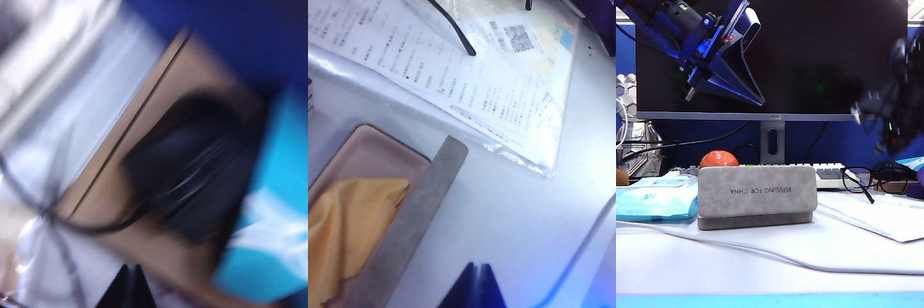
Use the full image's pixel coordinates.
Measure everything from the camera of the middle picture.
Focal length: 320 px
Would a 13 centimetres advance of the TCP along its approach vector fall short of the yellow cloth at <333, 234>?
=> No.
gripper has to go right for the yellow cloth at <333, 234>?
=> No.
